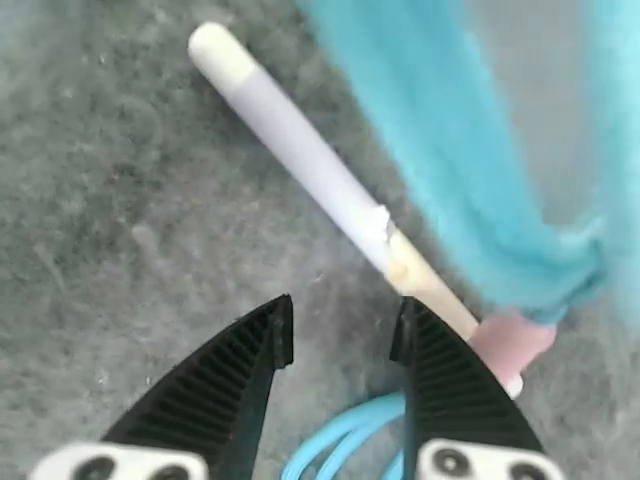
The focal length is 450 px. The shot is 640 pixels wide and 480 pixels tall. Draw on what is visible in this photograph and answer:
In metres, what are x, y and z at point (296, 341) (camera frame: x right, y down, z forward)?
(-0.011, 0.033, 0.146)

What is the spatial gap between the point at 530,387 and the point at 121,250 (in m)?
0.14

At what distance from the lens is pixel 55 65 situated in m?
0.12

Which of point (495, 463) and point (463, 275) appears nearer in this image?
point (495, 463)

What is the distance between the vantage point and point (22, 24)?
0.377ft

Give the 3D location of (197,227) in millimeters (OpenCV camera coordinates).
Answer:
(-39, -4, 133)

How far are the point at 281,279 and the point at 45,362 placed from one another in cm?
7.9

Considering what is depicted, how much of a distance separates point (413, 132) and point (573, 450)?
0.13 metres

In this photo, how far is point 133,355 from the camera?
14.4 cm

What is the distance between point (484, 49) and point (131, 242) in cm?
11.4

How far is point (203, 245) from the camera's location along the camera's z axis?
135 millimetres

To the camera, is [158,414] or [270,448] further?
[270,448]

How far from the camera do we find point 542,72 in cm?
12.8

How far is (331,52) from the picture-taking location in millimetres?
122

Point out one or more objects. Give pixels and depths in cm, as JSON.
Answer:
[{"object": "white pen", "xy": [301, 161], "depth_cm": 12.4}, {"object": "teal strap", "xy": [440, 150], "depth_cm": 13.1}, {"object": "pink tag", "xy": [515, 335], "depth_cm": 14.2}]

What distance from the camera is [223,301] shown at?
5.52 inches

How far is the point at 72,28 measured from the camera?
116mm

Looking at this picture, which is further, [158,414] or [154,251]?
[154,251]
